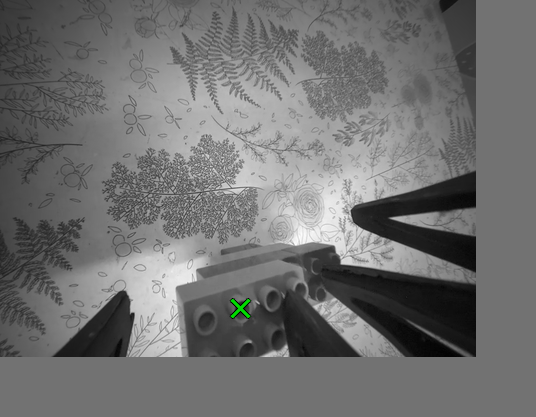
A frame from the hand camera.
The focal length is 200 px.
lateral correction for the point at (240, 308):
right
